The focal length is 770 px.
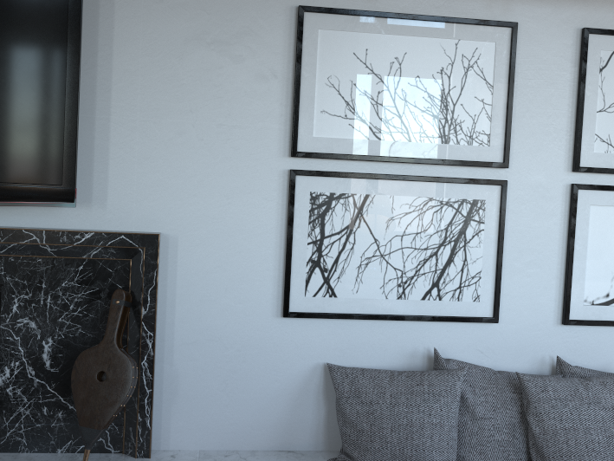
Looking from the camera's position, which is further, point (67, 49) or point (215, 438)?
point (215, 438)

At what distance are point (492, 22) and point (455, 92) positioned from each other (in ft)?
0.93

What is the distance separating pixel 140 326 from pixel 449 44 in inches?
57.2

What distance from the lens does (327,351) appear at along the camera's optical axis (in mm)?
2762

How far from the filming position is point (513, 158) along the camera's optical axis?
2784 mm

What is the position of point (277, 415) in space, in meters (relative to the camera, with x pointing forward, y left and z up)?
(2.76, 0.10, -0.66)

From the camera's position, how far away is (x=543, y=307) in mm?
2847

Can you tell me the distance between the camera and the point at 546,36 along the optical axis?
109 inches

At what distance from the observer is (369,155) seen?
2699 millimetres

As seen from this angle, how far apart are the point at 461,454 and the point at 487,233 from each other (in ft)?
2.54

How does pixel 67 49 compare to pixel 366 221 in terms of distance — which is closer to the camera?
pixel 67 49

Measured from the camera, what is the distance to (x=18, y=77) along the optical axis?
2437mm

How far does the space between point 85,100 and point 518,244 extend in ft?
5.31

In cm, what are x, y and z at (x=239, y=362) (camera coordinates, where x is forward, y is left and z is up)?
(273, 24, -47)

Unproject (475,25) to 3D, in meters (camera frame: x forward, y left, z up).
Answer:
(2.71, -0.60, 0.73)

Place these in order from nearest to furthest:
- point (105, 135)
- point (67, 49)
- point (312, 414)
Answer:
point (67, 49) < point (105, 135) < point (312, 414)

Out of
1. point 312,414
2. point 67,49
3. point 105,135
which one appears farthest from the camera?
point 312,414

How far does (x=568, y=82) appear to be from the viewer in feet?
9.13

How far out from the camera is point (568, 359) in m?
2.88

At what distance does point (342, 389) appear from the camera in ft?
8.76

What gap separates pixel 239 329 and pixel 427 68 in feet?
3.73

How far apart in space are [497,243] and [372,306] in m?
0.51
